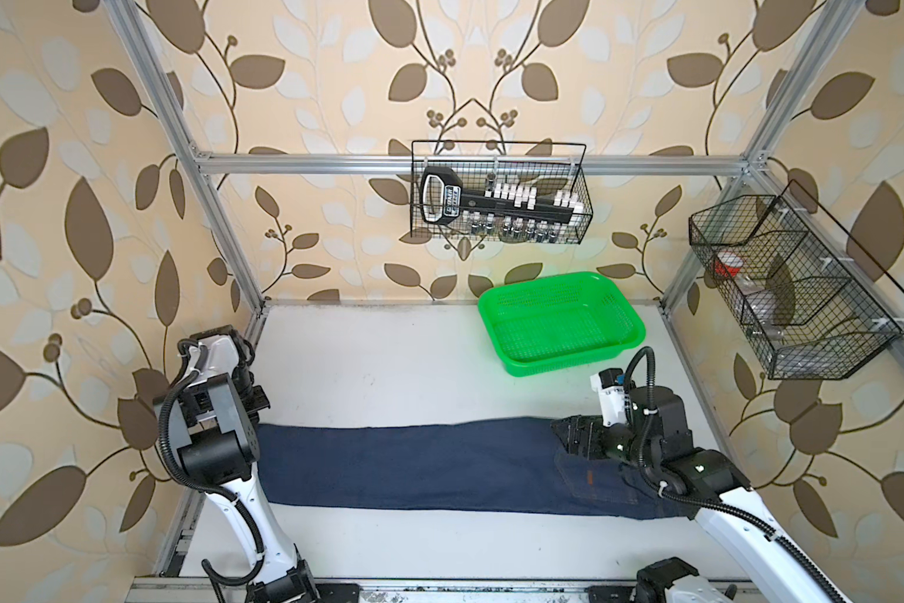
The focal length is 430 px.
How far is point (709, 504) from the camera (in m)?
0.501
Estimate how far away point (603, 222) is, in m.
1.062
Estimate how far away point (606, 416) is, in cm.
69.3
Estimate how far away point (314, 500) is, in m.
0.857
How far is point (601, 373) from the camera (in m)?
0.713
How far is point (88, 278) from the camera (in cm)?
68.1
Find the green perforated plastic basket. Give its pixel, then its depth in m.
(538, 324), 1.174 m
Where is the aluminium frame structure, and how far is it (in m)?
(200, 166), 0.932 m
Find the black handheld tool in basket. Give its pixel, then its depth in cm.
(443, 199), 86.7 cm
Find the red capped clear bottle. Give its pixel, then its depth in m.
(728, 264), 0.823 m
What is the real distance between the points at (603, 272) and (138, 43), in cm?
112.4
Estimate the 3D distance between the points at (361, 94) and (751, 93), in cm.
75.8
